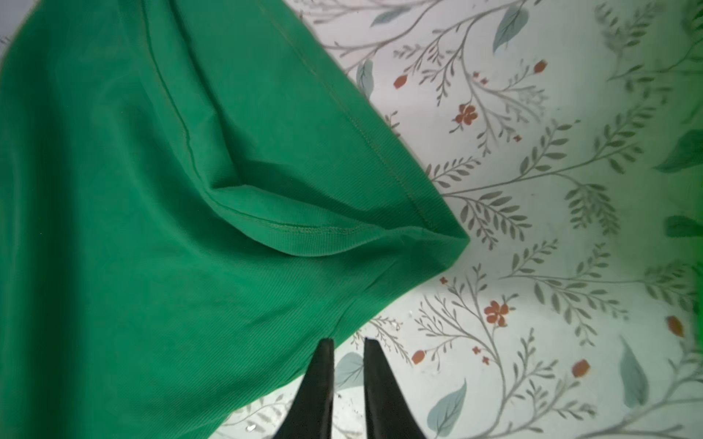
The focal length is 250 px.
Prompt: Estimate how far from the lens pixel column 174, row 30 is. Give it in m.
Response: 0.185

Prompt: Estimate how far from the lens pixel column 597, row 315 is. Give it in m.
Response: 0.133

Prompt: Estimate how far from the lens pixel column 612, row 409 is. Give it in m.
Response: 0.128

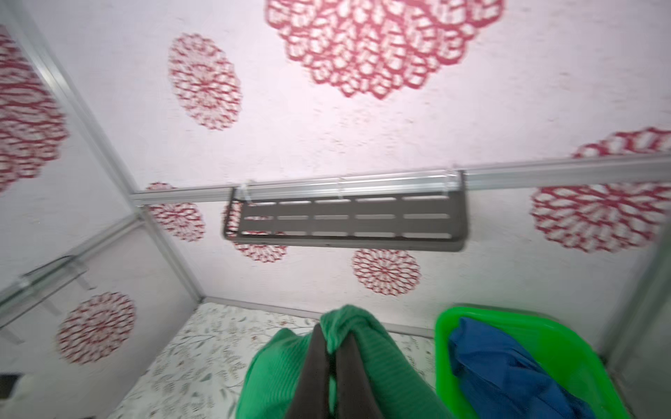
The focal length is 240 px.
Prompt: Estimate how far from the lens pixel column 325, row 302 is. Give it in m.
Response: 0.730

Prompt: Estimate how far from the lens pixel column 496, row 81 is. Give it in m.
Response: 0.336

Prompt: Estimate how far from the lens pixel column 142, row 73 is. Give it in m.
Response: 0.504

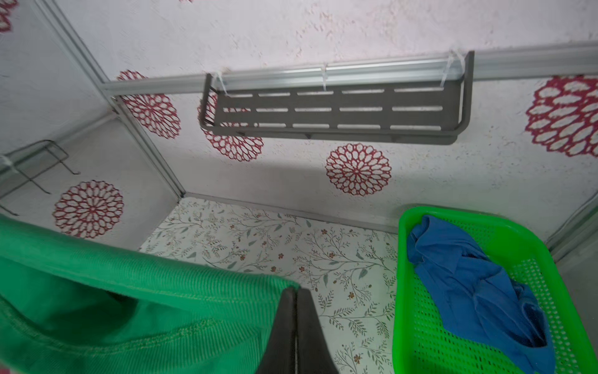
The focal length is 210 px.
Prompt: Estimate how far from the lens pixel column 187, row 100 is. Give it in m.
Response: 0.575

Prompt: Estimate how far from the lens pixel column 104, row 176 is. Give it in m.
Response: 0.662

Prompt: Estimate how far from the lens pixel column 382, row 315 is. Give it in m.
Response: 0.463

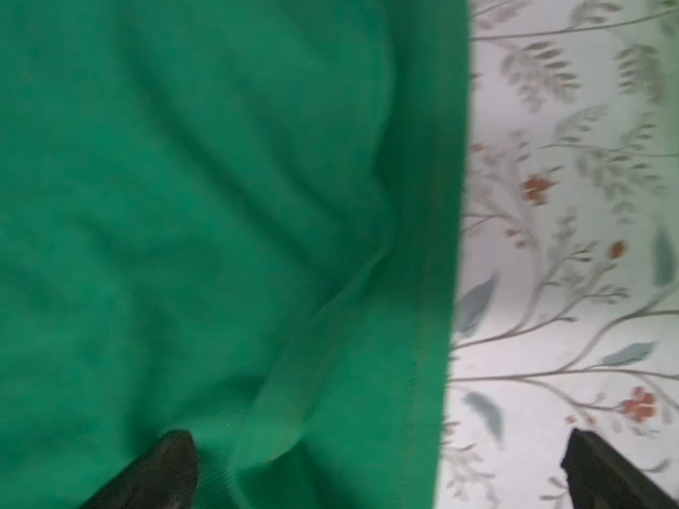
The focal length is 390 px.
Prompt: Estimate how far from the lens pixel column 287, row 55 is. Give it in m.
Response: 0.170

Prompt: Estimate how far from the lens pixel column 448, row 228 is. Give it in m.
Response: 0.171

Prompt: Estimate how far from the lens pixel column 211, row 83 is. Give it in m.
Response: 0.170

